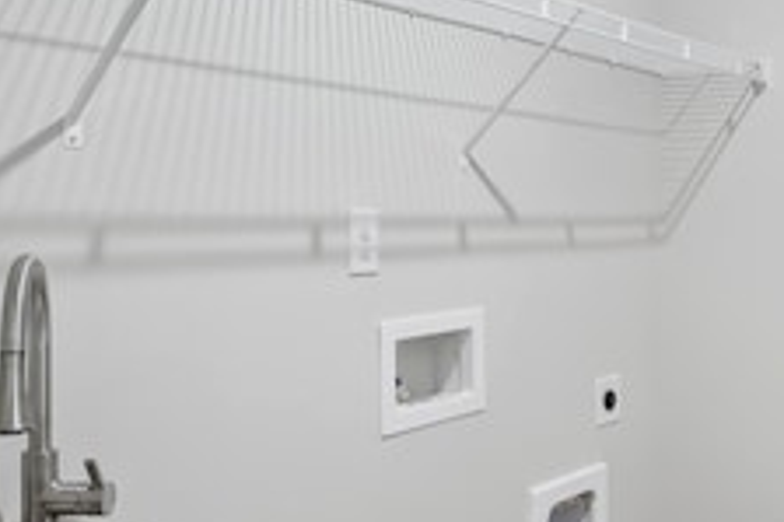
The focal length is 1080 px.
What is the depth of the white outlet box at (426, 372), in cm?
227.7
